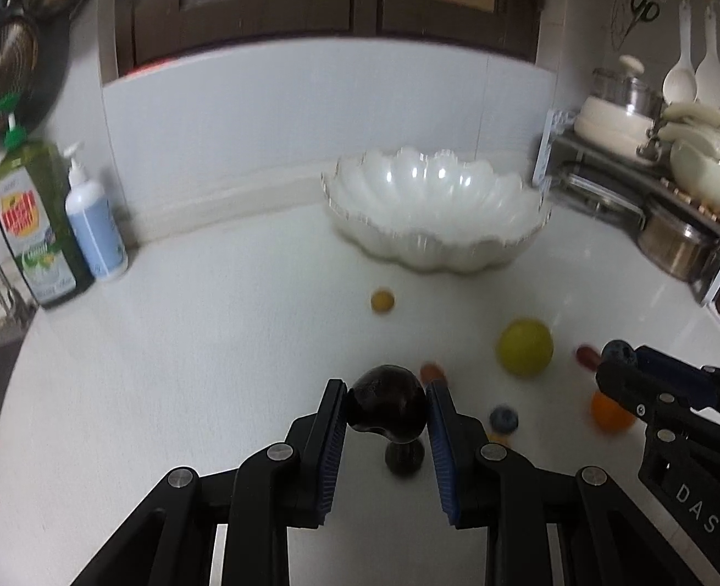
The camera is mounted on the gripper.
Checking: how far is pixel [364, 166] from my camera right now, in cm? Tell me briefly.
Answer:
Roughly 46.6cm.
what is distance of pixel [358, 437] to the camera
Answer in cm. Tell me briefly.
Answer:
21.9cm.
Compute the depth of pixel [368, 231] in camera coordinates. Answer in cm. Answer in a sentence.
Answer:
It's roughly 31.9cm from the lens.
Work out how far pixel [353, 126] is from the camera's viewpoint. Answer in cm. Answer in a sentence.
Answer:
It's 45.5cm away.
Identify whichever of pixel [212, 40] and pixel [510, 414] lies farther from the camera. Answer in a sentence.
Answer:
It's pixel [212, 40].
